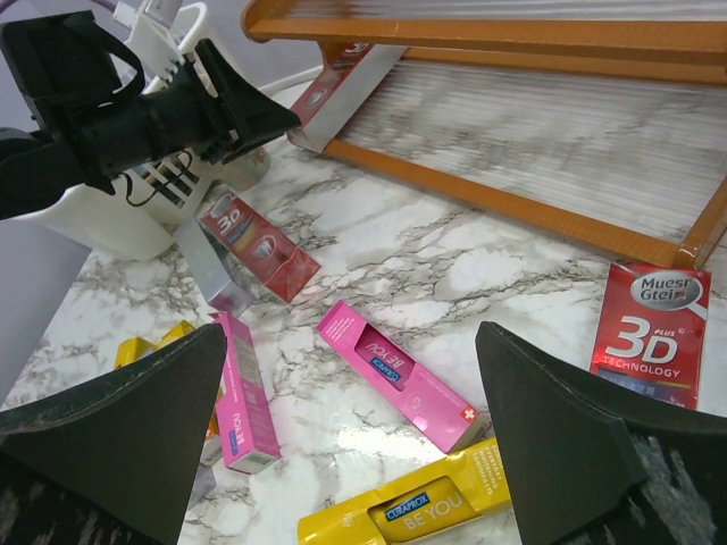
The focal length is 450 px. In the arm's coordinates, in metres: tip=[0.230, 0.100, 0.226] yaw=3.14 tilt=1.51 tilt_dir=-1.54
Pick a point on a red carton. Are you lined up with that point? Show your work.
Red carton: pixel (652, 324)
Where the gripper would land if lowered straight down: (506, 466)
Offset right in the image ≈ 0.111 m
Offset up in the image ≈ 0.060 m
Image right, in the arm's axes = (cos(yaw), sin(yaw)) = (cos(3.14), sin(3.14)) = (-1.000, 0.002)
Image up, in the arm's axes = (-sin(yaw), cos(yaw)) = (-0.002, -1.000)
Move = offset right × image right + offset up × image up = 0.111 × (-1.000, 0.002) + 0.060 × (-0.002, -1.000) = (-0.111, -0.060) m
Goal = tip + move = (0.230, 0.100) + (-0.111, -0.060) = (0.119, 0.040) m
Length of the move = √((-0.111)² + (-0.060)²) = 0.126 m
Lined up (within 0.02 m)? 0.126 ≥ 0.02, so no
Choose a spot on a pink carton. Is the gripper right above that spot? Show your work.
Pink carton: pixel (425, 400)
Where the gripper would land if lowered straight down: (506, 466)
Offset right in the image ≈ -0.041 m
Offset up in the image ≈ 0.043 m
Image right, in the arm's axes = (cos(yaw), sin(yaw)) = (cos(3.14), sin(3.14)) = (-1.000, 0.002)
Image up, in the arm's axes = (-sin(yaw), cos(yaw)) = (-0.002, -1.000)
Move = offset right × image right + offset up × image up = -0.041 × (-1.000, 0.002) + 0.043 × (-0.002, -1.000) = (0.041, -0.043) m
Goal = tip + move = (0.230, 0.100) + (0.041, -0.043) = (0.271, 0.057) m
Length of the move = √(0.041² + (-0.043)²) = 0.059 m
Lined up (within 0.02 m)? 0.059 ≥ 0.02, so no
